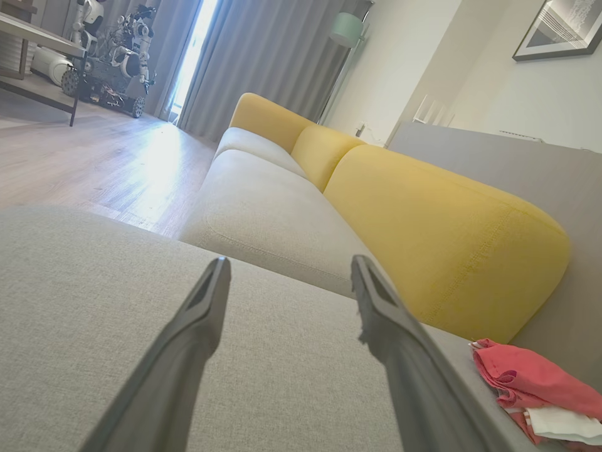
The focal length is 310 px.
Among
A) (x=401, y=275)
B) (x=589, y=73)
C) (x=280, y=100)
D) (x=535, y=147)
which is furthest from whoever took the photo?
(x=280, y=100)

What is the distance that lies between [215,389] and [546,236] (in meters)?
0.812

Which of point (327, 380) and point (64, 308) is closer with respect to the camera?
point (64, 308)

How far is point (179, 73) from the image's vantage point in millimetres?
3288

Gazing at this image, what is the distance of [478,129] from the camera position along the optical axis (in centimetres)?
167.8

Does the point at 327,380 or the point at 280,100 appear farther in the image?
the point at 280,100

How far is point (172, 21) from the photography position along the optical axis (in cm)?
309.0

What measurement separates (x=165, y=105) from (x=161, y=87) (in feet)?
0.585

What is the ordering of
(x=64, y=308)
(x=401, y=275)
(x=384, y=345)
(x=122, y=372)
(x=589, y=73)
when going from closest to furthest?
(x=384, y=345) < (x=122, y=372) < (x=64, y=308) < (x=401, y=275) < (x=589, y=73)

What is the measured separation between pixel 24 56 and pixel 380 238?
3063 millimetres

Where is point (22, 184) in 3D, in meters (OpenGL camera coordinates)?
(-1.014, 0.152, -1.050)

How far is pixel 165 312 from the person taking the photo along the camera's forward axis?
0.299m

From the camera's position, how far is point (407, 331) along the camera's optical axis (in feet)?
0.245

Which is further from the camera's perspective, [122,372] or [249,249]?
[249,249]

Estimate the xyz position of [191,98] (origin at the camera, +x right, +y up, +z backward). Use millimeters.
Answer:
(-1211, 1413, -3388)

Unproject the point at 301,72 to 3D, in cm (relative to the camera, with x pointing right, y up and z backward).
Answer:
(0.8, 173.6, -353.4)

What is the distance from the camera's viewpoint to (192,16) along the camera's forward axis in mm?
3113

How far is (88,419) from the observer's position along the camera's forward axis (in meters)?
0.185

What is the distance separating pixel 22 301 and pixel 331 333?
0.325 metres

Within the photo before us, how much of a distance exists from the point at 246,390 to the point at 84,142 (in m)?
1.998

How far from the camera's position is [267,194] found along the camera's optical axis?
969mm

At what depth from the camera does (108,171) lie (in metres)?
1.502

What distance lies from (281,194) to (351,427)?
0.835 metres
